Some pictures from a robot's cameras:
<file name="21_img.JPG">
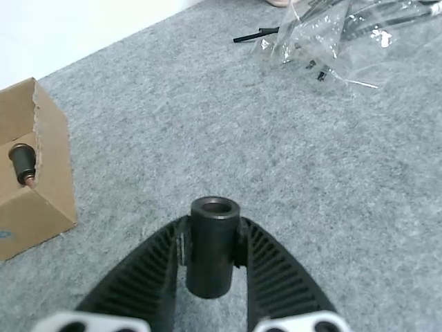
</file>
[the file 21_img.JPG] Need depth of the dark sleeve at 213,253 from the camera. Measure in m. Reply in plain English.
Roughly 0.125 m from the viewpoint.
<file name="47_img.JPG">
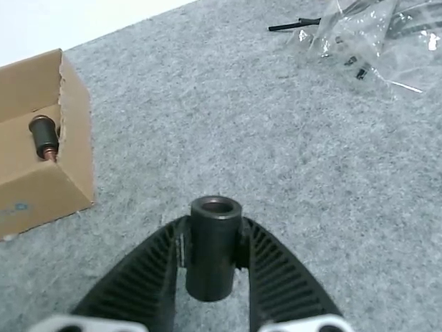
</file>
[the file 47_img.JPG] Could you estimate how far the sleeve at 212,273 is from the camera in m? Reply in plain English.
It's 0.126 m away.
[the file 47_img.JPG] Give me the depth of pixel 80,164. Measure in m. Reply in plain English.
I'd say 0.239 m.
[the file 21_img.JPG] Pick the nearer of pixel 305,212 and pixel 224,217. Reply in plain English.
That would be pixel 224,217.
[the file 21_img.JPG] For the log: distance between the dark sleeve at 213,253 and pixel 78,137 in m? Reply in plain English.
Best guess: 0.238 m.
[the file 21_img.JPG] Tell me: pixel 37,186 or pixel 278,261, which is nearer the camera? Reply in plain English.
I'd say pixel 278,261.
